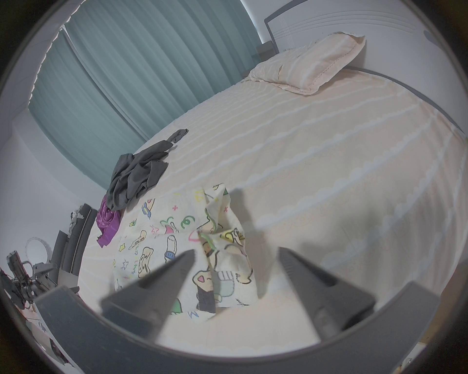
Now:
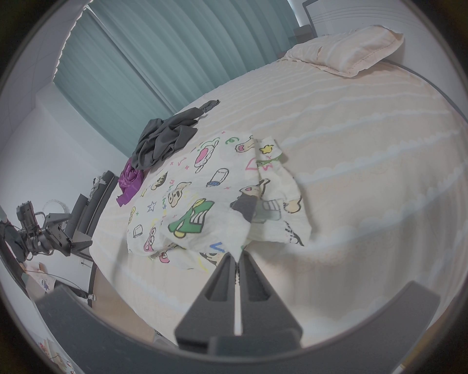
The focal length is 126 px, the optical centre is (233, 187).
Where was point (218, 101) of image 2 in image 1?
[186, 130]
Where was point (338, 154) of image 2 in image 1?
[300, 189]
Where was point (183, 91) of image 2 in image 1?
[153, 117]
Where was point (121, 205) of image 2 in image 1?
[102, 246]
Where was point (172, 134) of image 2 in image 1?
[144, 172]
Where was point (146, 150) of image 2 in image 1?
[120, 189]
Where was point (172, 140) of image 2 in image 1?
[144, 178]
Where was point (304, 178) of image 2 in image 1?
[269, 219]
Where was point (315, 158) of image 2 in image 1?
[277, 197]
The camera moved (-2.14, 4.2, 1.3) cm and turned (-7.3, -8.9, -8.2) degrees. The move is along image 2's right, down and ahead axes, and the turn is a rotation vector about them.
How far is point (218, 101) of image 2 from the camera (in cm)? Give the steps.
Match in image 1: (186, 130)
Lens distortion: too large to triangulate
Depth ≈ 53.0 cm
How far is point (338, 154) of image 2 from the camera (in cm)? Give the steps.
Match in image 1: (300, 189)
Lens distortion: too large to triangulate
Depth ≈ 13.4 cm
